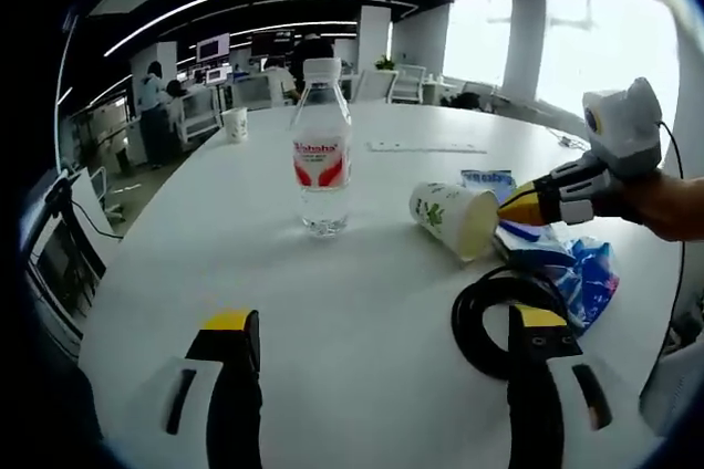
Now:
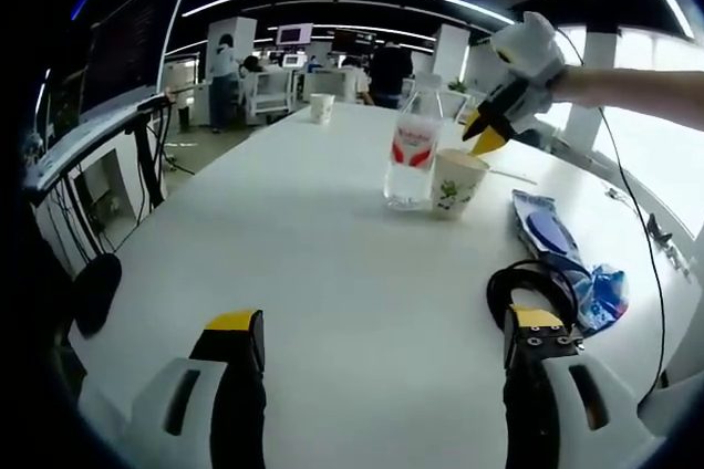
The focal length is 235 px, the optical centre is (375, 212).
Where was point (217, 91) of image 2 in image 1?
[148, 125]
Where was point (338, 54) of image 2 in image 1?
[259, 58]
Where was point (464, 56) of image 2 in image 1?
[388, 34]
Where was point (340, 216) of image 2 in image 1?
[258, 265]
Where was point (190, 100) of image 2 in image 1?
[126, 140]
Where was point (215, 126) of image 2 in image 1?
[153, 162]
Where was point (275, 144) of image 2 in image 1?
[190, 182]
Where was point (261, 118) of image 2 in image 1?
[195, 142]
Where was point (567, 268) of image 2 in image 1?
[546, 262]
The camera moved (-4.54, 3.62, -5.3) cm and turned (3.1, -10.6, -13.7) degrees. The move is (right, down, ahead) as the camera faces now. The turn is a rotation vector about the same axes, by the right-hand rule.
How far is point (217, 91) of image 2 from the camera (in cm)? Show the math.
Match in image 1: (148, 125)
Lens distortion: too large to triangulate
Estimated depth ~ 235.3 cm
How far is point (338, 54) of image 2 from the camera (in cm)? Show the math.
Match in image 1: (259, 58)
Lens distortion: too large to triangulate
Estimated depth ~ 264.1 cm
